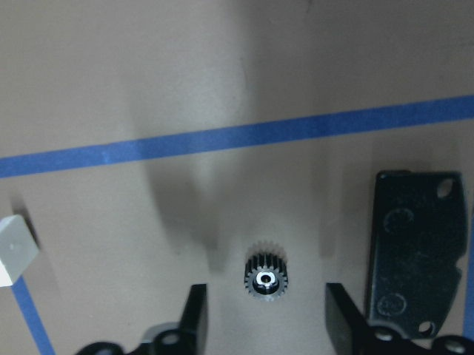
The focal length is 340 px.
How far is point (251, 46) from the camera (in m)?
0.142
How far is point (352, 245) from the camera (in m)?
0.169
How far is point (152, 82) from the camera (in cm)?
14.9
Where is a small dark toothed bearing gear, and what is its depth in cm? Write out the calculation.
Position in the image: (265, 279)
Edges: (266, 253), (266, 300)
Apparent span = 300 - 253 = 47 px
True span ≈ 2.3 cm
Depth = focal length * true span / apparent span = 340 * 2.3 / 47 = 16.6 cm
